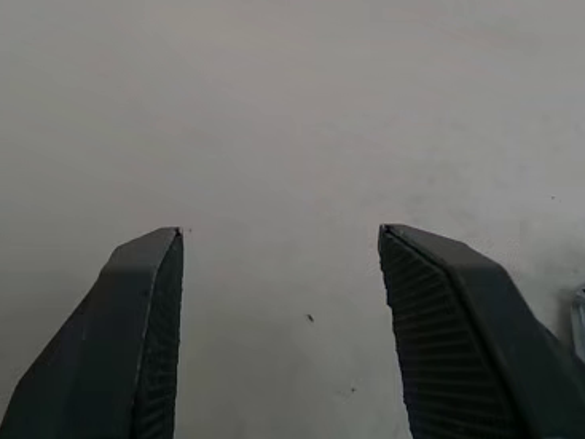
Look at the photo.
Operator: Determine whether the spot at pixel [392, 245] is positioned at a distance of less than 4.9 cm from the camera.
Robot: No
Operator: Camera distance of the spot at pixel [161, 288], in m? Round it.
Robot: 0.08 m
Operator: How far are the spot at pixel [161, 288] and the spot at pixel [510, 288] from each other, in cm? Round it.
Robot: 4 cm
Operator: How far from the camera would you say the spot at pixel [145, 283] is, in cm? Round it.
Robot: 8 cm
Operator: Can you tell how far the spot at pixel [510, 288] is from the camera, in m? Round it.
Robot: 0.08 m
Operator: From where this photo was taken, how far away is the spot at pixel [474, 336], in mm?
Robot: 71 mm
